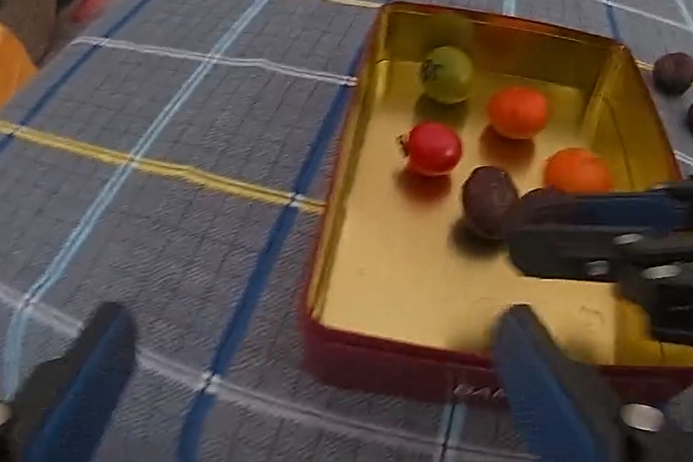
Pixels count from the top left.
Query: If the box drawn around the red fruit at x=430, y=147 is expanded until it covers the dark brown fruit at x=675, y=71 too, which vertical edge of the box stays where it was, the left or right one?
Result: Left.
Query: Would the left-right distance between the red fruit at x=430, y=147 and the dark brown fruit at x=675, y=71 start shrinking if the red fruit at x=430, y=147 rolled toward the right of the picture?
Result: Yes.
